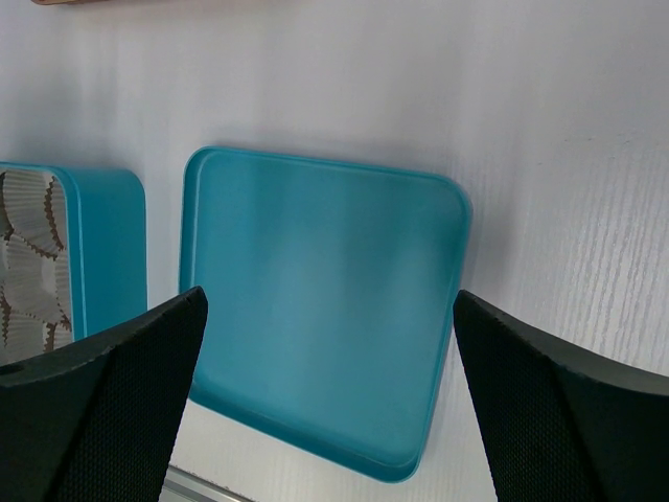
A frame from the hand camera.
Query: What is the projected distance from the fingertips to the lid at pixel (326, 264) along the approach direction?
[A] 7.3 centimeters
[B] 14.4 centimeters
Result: [A] 7.3 centimeters
